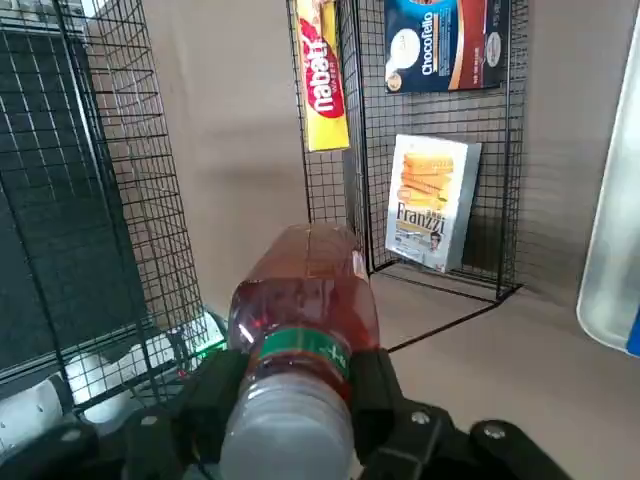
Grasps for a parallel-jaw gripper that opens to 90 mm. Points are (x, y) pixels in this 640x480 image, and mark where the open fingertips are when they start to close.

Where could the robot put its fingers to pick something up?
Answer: [[487, 230], [538, 223]]

